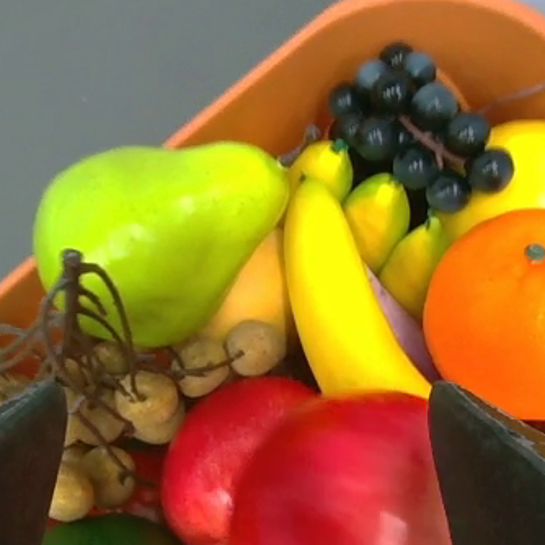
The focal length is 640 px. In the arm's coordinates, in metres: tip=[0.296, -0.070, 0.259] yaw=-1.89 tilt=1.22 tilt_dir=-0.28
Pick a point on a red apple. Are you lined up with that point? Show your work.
Red apple: at (224, 428)
Where the gripper would land if lowered straight down: (300, 483)
Error right in the image ≈ -0.019 m
Error up in the image ≈ 0.007 m
Image right, in the arm's axes = (cos(yaw), sin(yaw)) = (cos(-1.89), sin(-1.89)) = (-0.314, -0.949)
Image up, in the arm's axes = (-sin(yaw), cos(yaw)) = (0.949, -0.314)
Move = error right * image right + error up * image up = -0.019 * (-0.314, -0.949) + 0.007 * (0.949, -0.314) = (0.013, 0.016) m
Goal = tip + move = (0.296, -0.070) + (0.013, 0.016) = (0.309, -0.054) m
Length of the move = sqrt(0.013^2 + 0.016^2) = 0.021 m
Lined up (within 0.02 m)? 0.021 >= 0.02, so no
